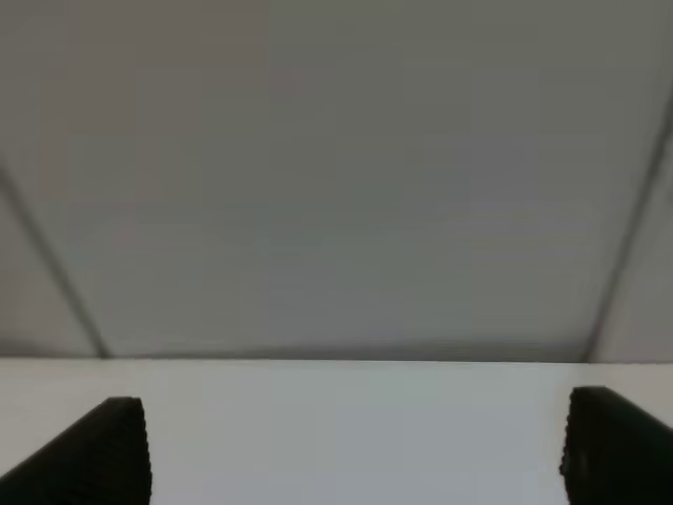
Does the point at (45, 117) lie farther from the camera than the point at (317, 383)?
(A) Yes
(B) No
(B) No
How much extra depth does the point at (390, 216) have over the point at (405, 95)?
(A) 6.1 cm
(B) 3.7 cm
(C) 1.3 cm
(D) 2.2 cm
(A) 6.1 cm
Tell me the distance from the viewpoint to the point at (61, 225).
(A) 43.7 cm
(B) 89.2 cm
(A) 43.7 cm
What's the depth of the point at (332, 291) in this frame?
(A) 190.2 cm
(B) 94.6 cm
(C) 47.0 cm
(C) 47.0 cm
How far is the point at (317, 383) to the point at (61, 225)?
(A) 40.4 cm
(B) 20.8 cm
(B) 20.8 cm
Tell me how far into the scene the point at (591, 164) sits, measured from the camera.
(A) 21.0 cm
(B) 11.6 cm
(C) 38.0 cm
(C) 38.0 cm
